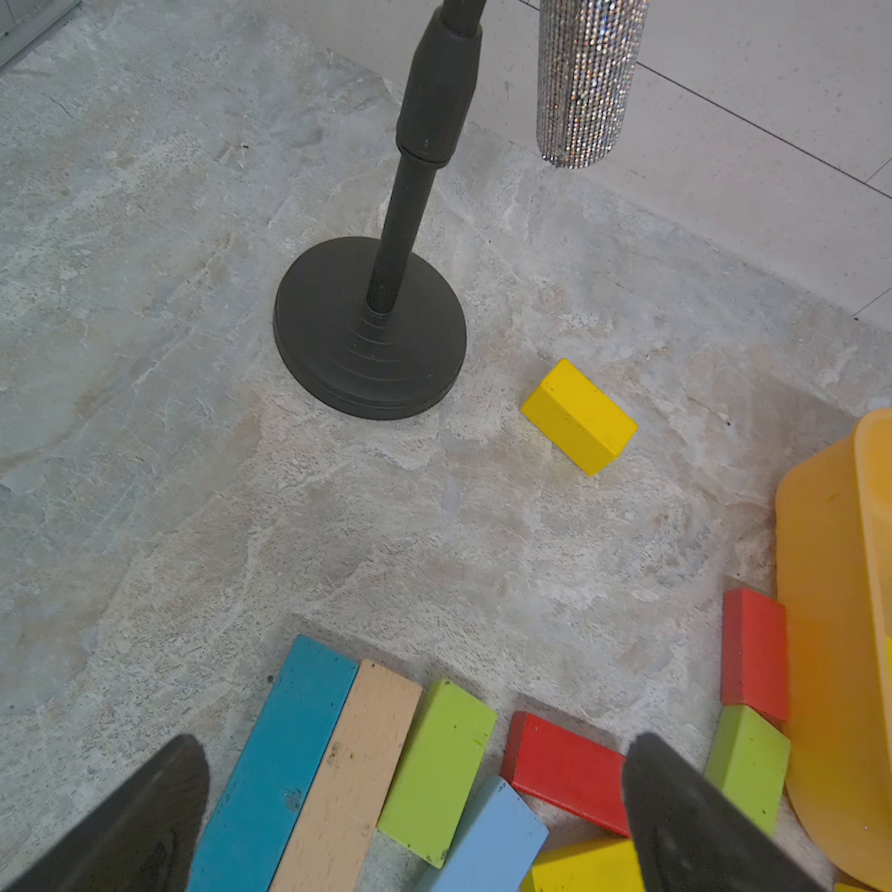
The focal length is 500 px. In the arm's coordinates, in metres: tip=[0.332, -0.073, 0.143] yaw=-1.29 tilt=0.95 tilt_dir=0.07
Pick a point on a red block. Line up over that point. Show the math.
Red block: at (564, 769)
Spot straight below the gripper: (336, 737)
Offset right in the image ≈ 0.099 m
Offset up in the image ≈ -0.012 m
Image right, in the arm's axes = (cos(yaw), sin(yaw)) = (cos(-1.29), sin(-1.29)) = (0.277, -0.961)
Image up, in the arm's axes = (-sin(yaw), cos(yaw)) = (0.961, 0.277)
Move = offset right · image right + offset up · image up = 0.099 · (0.277, -0.961) + (-0.012) · (0.961, 0.277) = (0.016, -0.098) m
New position = tip + move = (0.332, -0.073) + (0.016, -0.098) = (0.348, -0.171) m
Length of the move = √(0.016² + (-0.098)²) = 0.099 m
Lined up already (within 0.02 m)? 0.099 ≥ 0.02, so no
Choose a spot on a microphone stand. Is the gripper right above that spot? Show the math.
Microphone stand: at (371, 329)
Spot straight below the gripper: (336, 737)
Offset right in the image ≈ 0.005 m
Offset up in the image ≈ 0.183 m
Image right, in the arm's axes = (cos(yaw), sin(yaw)) = (cos(-1.29), sin(-1.29)) = (0.277, -0.961)
Image up, in the arm's axes = (-sin(yaw), cos(yaw)) = (0.961, 0.277)
Move = offset right · image right + offset up · image up = 0.005 · (0.277, -0.961) + 0.183 · (0.961, 0.277) = (0.177, 0.046) m
New position = tip + move = (0.332, -0.073) + (0.177, 0.046) = (0.509, -0.027) m
Length of the move = √(0.177² + 0.046²) = 0.183 m
Lined up (within 0.02 m)? 0.183 ≥ 0.02, so no
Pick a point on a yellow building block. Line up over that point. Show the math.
Yellow building block: at (574, 413)
Spot straight below the gripper: (336, 737)
Offset right in the image ≈ 0.117 m
Offset up in the image ≈ 0.146 m
Image right, in the arm's axes = (cos(yaw), sin(yaw)) = (cos(-1.29), sin(-1.29)) = (0.277, -0.961)
Image up, in the arm's axes = (-sin(yaw), cos(yaw)) = (0.961, 0.277)
Move = offset right · image right + offset up · image up = 0.117 · (0.277, -0.961) + 0.146 · (0.961, 0.277) = (0.173, -0.072) m
New position = tip + move = (0.332, -0.073) + (0.173, -0.072) = (0.505, -0.145) m
Length of the move = √(0.173² + (-0.072)²) = 0.187 m
Lined up already (within 0.02 m)? 0.187 ≥ 0.02, so no
